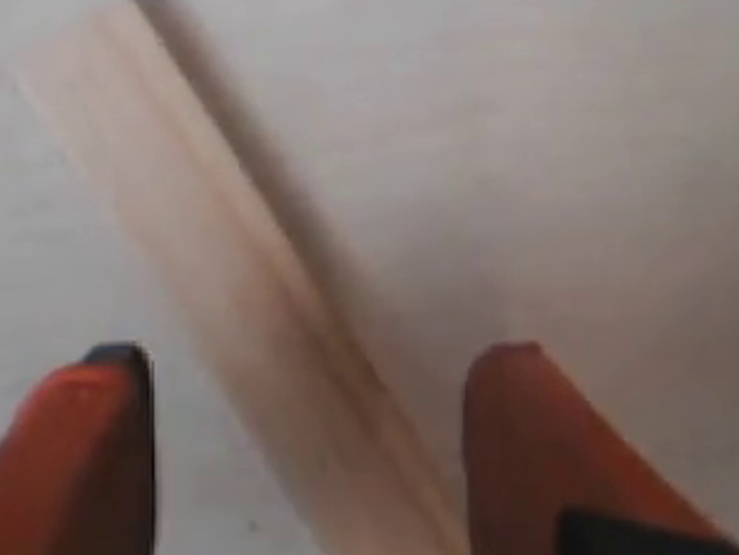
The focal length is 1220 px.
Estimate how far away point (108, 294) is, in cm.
16.0
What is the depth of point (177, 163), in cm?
16.0
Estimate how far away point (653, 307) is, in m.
0.168
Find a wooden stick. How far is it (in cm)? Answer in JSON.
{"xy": [120, 105], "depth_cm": 15.9}
